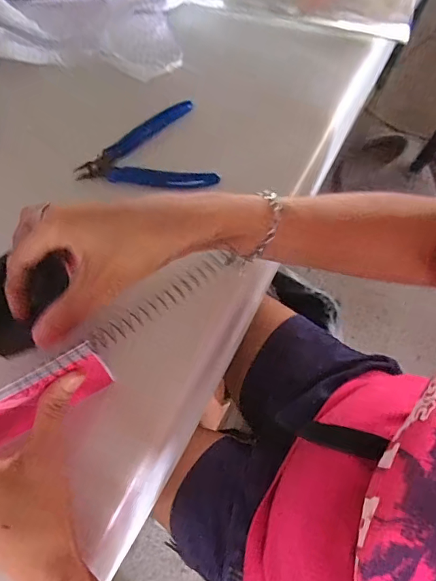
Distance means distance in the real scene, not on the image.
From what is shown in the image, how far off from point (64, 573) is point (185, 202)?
9.27 inches

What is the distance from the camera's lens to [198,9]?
1.602 feet

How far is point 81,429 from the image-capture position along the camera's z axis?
0.978 ft

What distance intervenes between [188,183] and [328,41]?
22.0 cm

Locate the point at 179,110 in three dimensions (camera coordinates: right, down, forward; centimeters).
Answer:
(-3.8, -16.1, 42.9)

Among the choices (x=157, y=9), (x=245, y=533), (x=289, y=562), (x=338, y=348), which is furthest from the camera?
(x=338, y=348)

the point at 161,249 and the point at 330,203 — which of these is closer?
the point at 161,249

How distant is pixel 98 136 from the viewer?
508 mm

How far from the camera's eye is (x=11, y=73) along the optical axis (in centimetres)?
45.0

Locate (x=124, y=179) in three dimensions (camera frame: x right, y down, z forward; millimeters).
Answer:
(-85, -94, 397)

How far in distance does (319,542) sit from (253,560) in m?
0.09

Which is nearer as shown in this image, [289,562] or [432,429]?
[432,429]

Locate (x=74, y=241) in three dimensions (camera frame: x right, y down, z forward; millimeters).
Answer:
(-92, -29, 278)

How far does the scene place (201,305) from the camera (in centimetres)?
35.5

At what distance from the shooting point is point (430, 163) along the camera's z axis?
50.99 inches

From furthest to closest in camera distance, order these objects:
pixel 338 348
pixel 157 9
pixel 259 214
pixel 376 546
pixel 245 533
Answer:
1. pixel 338 348
2. pixel 157 9
3. pixel 245 533
4. pixel 259 214
5. pixel 376 546

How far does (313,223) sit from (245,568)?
0.34m

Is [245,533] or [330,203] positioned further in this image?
[245,533]

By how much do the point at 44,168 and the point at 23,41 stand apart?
13.3cm

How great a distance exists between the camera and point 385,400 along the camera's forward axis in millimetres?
422

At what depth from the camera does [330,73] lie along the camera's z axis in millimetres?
477

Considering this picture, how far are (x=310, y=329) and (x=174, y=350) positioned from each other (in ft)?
0.84

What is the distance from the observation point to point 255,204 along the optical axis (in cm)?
30.0
